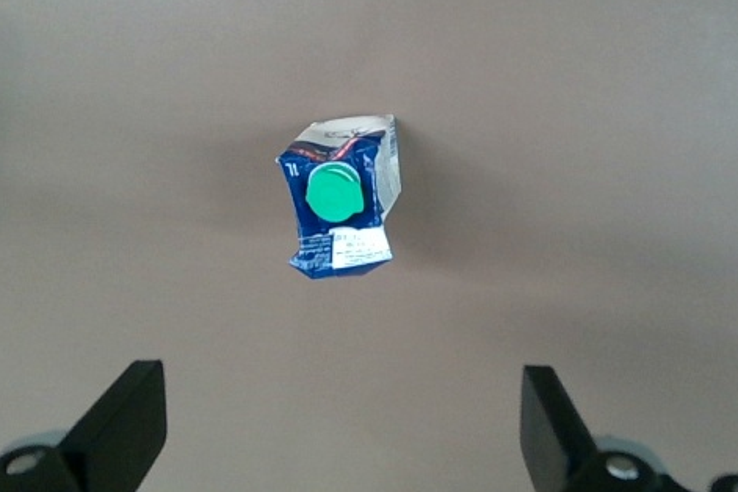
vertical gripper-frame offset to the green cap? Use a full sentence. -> Relative to where the jaws point in the wrist view, the green cap is 1.7 centimetres up.
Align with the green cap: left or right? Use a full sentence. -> Measured against the claw, the green cap lies left.
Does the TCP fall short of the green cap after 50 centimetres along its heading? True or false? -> false
